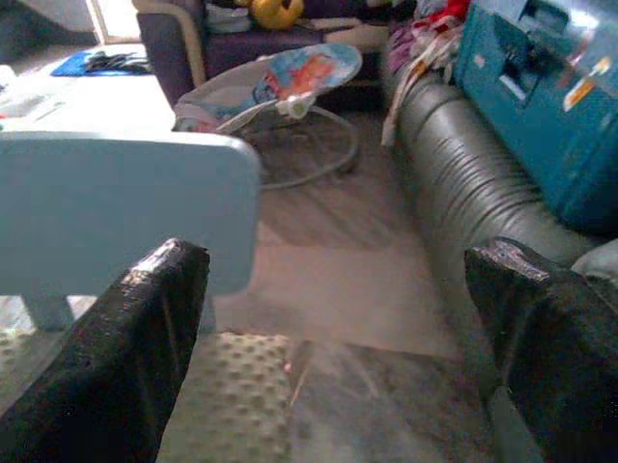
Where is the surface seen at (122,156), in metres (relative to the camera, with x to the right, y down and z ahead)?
(-0.182, -0.067, 0.377)

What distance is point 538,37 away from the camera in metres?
0.63

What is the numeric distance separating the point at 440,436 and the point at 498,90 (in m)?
0.68

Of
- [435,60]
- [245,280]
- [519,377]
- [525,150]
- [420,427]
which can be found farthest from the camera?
[435,60]

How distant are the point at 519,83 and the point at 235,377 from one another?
0.65 metres

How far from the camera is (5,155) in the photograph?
0.37 meters

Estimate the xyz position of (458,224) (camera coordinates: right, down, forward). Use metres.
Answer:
(0.268, -0.005, 0.729)

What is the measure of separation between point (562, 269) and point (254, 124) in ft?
4.08

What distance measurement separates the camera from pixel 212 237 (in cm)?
42.2

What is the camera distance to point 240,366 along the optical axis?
45.1 centimetres

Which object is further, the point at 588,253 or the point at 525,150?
the point at 525,150

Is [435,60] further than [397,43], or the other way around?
[397,43]

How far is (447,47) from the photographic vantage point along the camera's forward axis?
1.01 metres

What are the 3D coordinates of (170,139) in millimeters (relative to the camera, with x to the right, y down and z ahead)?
(-135, -83, 375)

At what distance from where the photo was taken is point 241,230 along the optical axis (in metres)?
0.42

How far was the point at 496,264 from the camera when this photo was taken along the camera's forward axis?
0.288ft

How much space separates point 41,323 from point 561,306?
568mm

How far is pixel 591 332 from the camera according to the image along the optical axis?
64 mm

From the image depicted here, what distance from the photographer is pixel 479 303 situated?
3.82 inches

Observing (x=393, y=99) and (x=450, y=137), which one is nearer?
(x=450, y=137)

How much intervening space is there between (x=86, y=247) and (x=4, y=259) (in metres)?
0.10

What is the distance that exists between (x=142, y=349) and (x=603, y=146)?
1.915ft

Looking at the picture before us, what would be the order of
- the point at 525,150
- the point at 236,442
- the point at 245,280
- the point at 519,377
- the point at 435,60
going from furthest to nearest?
the point at 435,60
the point at 525,150
the point at 245,280
the point at 236,442
the point at 519,377
